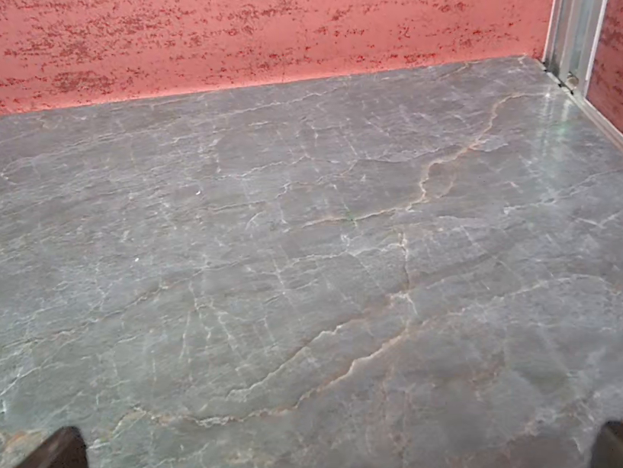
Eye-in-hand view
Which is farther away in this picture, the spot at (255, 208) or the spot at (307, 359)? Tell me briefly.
The spot at (255, 208).
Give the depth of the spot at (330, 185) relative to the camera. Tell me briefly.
Its depth is about 34.4 cm.
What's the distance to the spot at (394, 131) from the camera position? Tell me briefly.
The depth is 38.3 cm.
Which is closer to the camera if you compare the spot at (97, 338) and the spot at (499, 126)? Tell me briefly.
The spot at (97, 338) is the nearer one.
